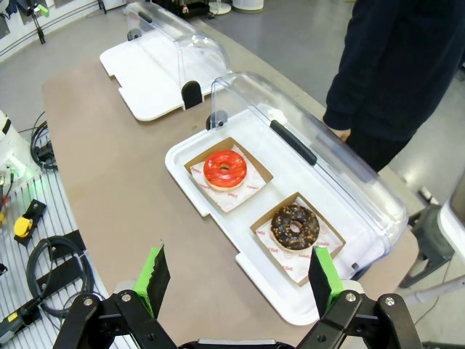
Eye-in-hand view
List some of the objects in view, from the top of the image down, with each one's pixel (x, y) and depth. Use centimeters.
- white tray with clear lid: [163, 52], 81.5 cm
- white tray with clear lid: [302, 156], 37.4 cm
- red frosted donut: [225, 170], 53.9 cm
- yellow and black button: [22, 225], 59.5 cm
- chocolate frosted donut: [294, 227], 47.7 cm
- cardboard food tray: [296, 265], 46.1 cm

